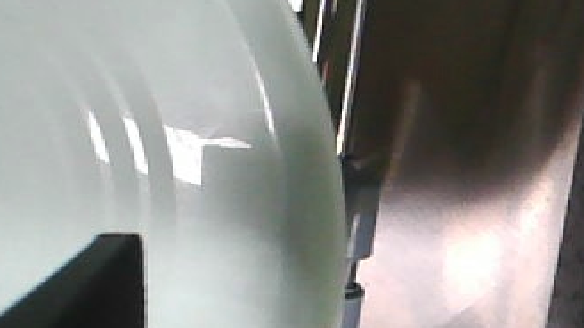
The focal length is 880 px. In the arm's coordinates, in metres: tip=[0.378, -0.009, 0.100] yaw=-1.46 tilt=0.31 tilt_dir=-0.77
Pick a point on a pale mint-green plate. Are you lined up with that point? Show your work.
Pale mint-green plate: pixel (57, 56)
Spot straight below the gripper: (332, 238)
Gap right in the picture: about -0.045 m
Gap up in the picture: about 0.025 m
Picture right, in the arm's axes = (cos(yaw), sin(yaw)) = (cos(-1.46), sin(-1.46)) = (0.111, -0.994)
Picture up, in the arm's axes = (-sin(yaw), cos(yaw)) = (0.994, 0.111)
Move = gap right * picture right + gap up * picture up = -0.045 * (0.111, -0.994) + 0.025 * (0.994, 0.111) = (0.020, 0.048) m
Target = tip + move = (0.378, -0.009) + (0.020, 0.048) = (0.398, 0.039) m
Distance to move = sqrt(0.020^2 + 0.048^2) = 0.052 m
Lined up (within 0.02 m)? 0.052 >= 0.02, so no
